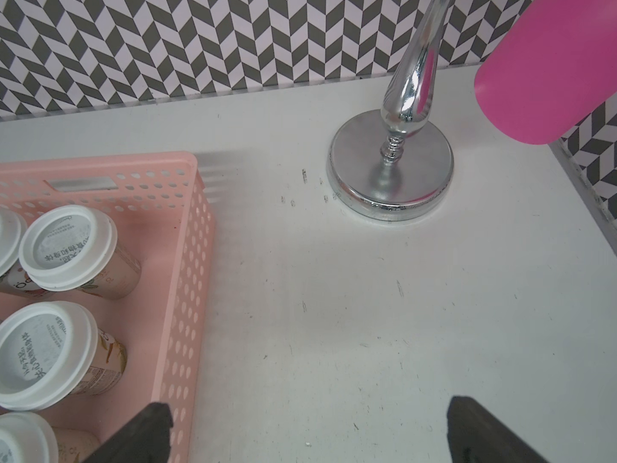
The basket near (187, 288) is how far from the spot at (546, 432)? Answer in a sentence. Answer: That's roughly 0.315 meters.
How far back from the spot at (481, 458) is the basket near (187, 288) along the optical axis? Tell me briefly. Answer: 0.156 meters behind.
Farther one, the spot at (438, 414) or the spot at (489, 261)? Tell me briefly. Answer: The spot at (489, 261), by depth.
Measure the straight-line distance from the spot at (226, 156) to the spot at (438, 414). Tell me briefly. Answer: roughly 0.347 meters
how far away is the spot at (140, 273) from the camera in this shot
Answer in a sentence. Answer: It's 0.291 meters away.
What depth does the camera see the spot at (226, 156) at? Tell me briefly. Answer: 0.376 meters.
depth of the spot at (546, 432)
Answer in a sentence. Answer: I'd say 0.242 meters.
